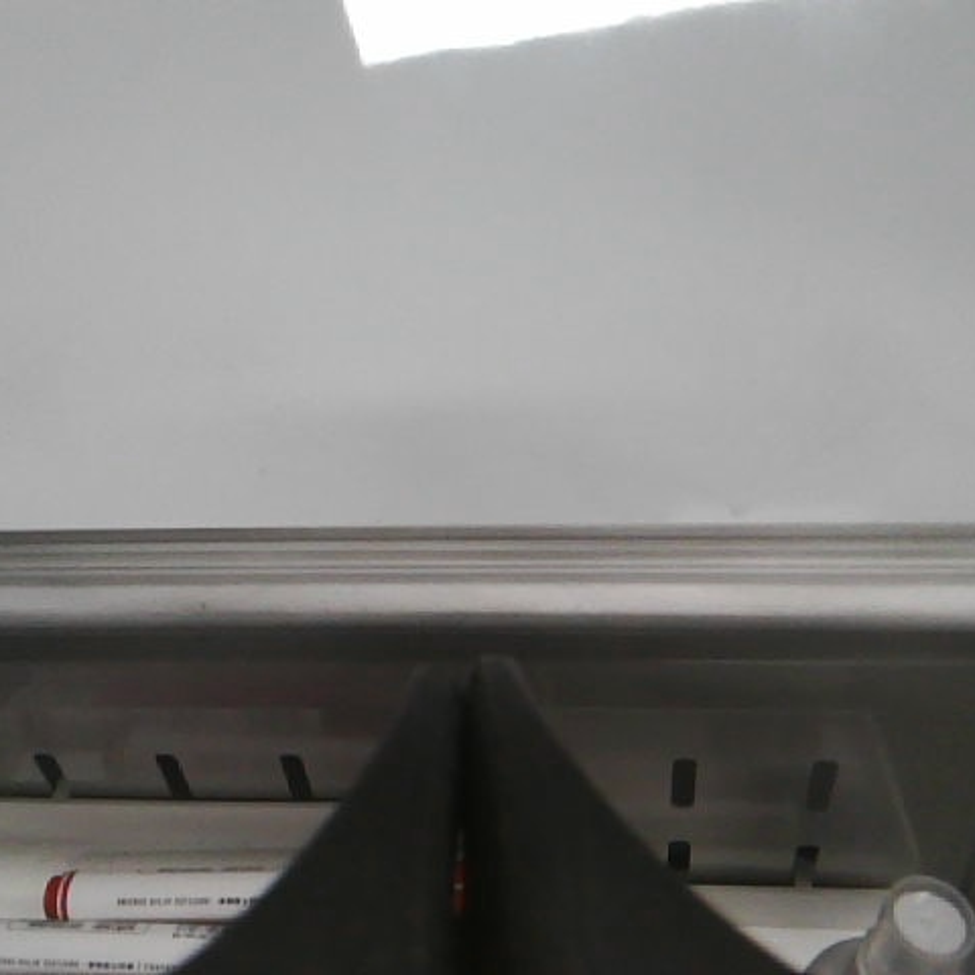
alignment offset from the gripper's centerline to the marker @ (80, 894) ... 4.7 inches to the left and 6.4 inches down
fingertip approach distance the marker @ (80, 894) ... 5.8 inches
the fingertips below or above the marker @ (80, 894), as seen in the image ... above
